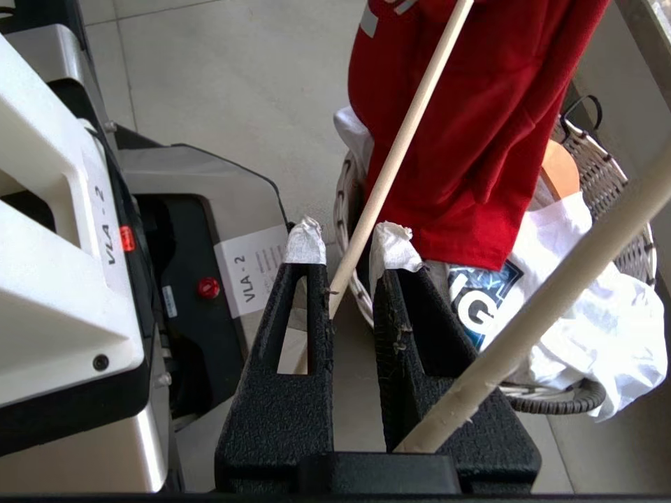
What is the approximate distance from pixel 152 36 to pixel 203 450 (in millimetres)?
900

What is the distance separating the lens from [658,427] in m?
0.835

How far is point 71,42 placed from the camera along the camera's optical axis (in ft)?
1.172

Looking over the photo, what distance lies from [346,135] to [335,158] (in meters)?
0.381

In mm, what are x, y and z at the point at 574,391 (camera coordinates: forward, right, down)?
(473, 244, 144)

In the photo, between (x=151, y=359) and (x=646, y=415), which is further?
(x=646, y=415)

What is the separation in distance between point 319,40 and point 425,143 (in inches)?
26.65

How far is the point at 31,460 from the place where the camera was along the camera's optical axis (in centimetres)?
27.2

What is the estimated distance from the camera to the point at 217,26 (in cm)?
99.9

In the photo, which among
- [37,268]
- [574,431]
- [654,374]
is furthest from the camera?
[574,431]

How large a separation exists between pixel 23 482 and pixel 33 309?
0.482 feet

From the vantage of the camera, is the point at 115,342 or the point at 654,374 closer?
the point at 115,342

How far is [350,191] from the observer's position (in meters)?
0.549

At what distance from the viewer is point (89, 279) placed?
0.847 ft

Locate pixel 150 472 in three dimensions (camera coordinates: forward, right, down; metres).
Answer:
(0.280, -0.118, 0.141)

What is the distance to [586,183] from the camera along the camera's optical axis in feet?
1.968

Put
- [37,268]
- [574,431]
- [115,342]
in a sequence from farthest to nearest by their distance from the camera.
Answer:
[574,431] → [115,342] → [37,268]

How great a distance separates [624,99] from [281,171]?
629 mm

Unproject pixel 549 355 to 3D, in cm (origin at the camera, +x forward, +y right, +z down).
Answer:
(46.2, 21.4, 10.4)

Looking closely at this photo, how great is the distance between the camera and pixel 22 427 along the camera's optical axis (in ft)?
0.928

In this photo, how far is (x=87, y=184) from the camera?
299 mm

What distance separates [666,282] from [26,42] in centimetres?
98.1

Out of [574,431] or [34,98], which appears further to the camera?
[574,431]
